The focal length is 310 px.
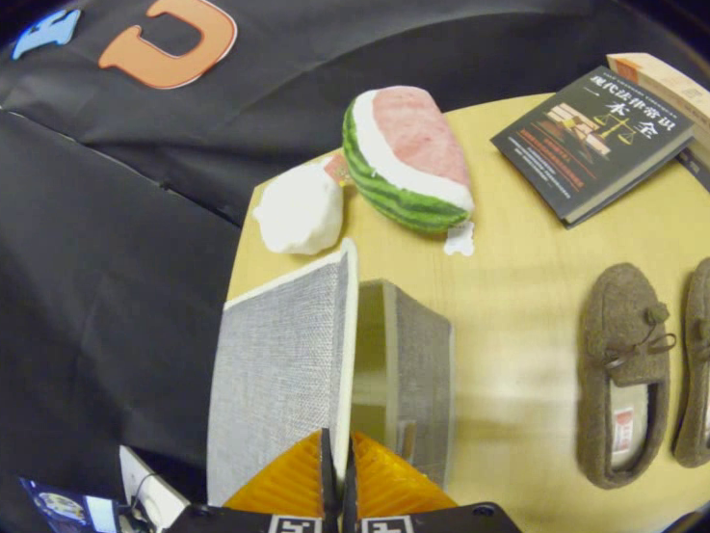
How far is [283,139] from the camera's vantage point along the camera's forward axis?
0.69 m

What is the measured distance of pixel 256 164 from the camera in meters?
0.77

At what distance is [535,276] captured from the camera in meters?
0.31

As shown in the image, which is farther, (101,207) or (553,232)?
(101,207)

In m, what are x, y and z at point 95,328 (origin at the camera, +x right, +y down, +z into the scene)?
(-0.775, 0.183, 0.666)

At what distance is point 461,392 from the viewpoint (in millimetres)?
293

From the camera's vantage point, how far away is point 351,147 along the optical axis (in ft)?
1.24

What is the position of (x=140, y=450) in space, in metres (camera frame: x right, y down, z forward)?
(-0.791, 0.739, 0.719)

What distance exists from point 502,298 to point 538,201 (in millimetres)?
157

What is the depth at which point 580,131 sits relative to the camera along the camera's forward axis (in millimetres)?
264

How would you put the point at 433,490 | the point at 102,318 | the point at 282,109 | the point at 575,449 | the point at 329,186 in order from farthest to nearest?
the point at 102,318 > the point at 282,109 > the point at 329,186 > the point at 575,449 > the point at 433,490

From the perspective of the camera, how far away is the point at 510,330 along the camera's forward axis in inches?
11.72

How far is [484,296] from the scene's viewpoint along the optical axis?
0.33m

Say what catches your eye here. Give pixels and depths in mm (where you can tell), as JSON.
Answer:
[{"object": "lid", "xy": [282, 368]}, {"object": "table", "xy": [523, 263], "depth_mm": 322}]

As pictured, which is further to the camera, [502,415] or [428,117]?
[428,117]

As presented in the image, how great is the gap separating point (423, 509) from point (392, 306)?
15.1 centimetres

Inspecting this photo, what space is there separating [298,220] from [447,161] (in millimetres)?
222

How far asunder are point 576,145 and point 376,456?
40.0 centimetres
